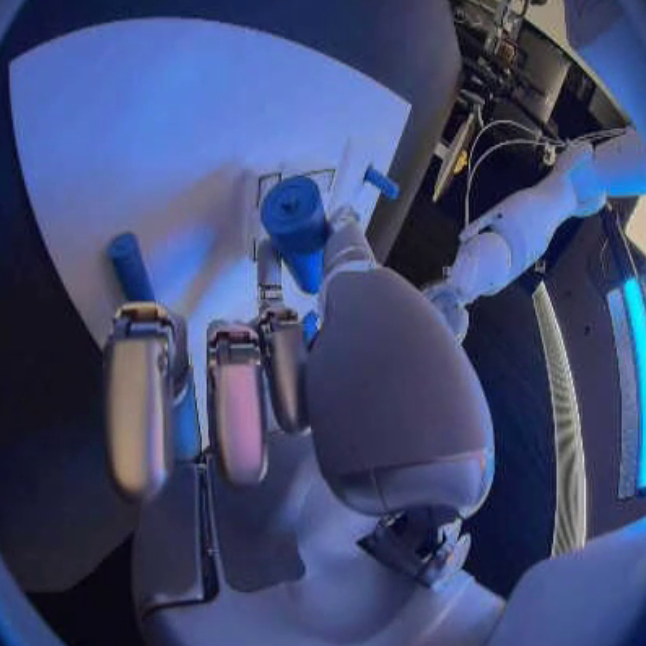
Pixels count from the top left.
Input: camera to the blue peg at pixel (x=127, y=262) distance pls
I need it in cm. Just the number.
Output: 7.2
